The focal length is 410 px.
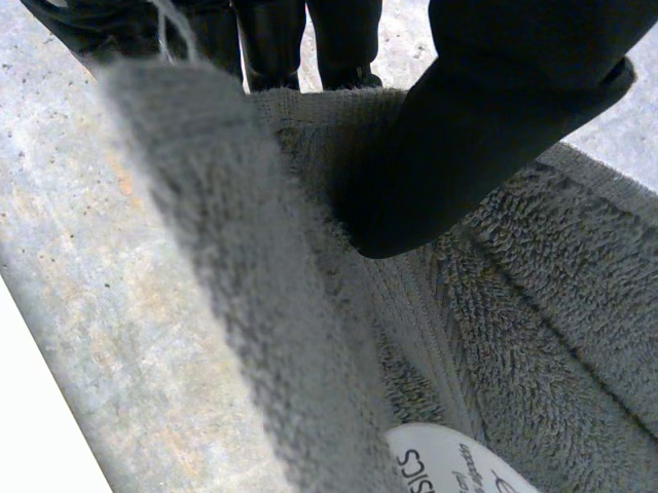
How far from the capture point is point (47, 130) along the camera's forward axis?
24.46 inches

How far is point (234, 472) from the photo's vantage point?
0.594m

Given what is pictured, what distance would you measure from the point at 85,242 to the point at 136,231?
0.076 meters

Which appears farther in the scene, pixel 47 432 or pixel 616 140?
pixel 616 140

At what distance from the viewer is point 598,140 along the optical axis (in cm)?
69.2

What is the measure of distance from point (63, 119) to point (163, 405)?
468 millimetres

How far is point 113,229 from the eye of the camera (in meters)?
0.615

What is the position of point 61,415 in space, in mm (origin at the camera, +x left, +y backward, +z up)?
(387, -576, -239)

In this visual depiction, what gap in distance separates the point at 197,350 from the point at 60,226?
28.3cm

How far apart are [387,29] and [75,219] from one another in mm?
590

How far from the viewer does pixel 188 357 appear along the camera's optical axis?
60.6cm

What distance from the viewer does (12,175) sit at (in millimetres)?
611

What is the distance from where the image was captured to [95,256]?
1.997ft

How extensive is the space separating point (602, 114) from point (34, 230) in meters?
0.949

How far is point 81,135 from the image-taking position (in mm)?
625

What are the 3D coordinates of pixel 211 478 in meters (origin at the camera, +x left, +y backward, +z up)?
(0.175, -0.591, -0.338)

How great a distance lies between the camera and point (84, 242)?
609 mm

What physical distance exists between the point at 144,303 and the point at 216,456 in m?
0.253

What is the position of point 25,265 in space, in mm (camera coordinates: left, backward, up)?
(457, -599, -23)
